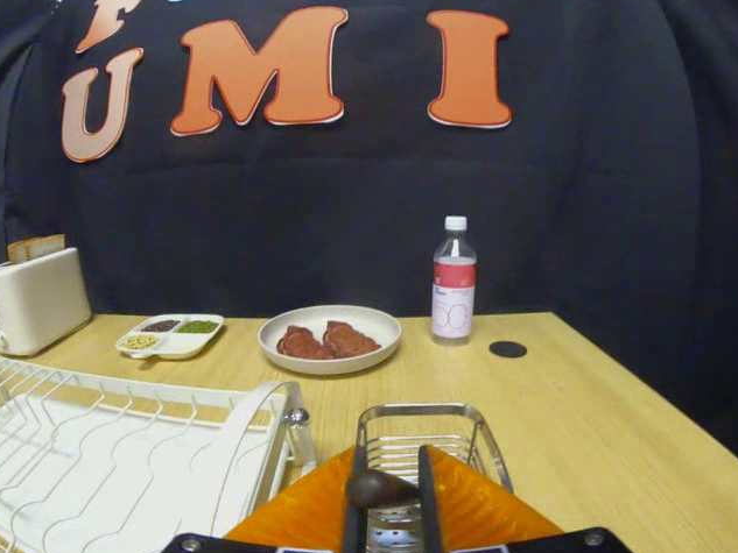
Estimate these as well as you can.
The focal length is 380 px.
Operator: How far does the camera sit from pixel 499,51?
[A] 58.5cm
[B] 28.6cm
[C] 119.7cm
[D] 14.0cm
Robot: A
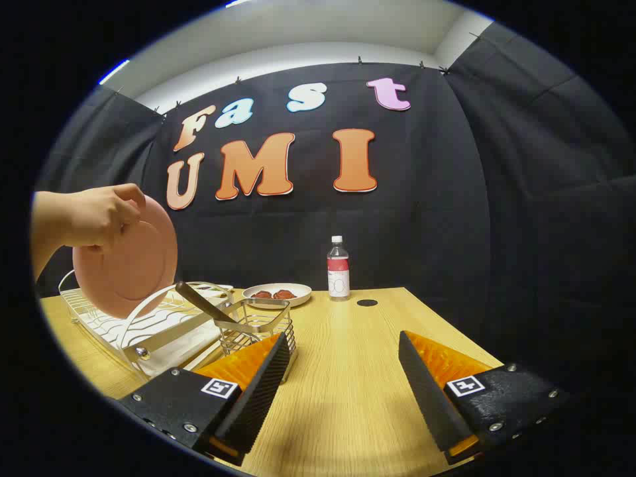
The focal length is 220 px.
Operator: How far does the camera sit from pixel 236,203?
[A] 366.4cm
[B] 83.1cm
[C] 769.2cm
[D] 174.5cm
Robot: B
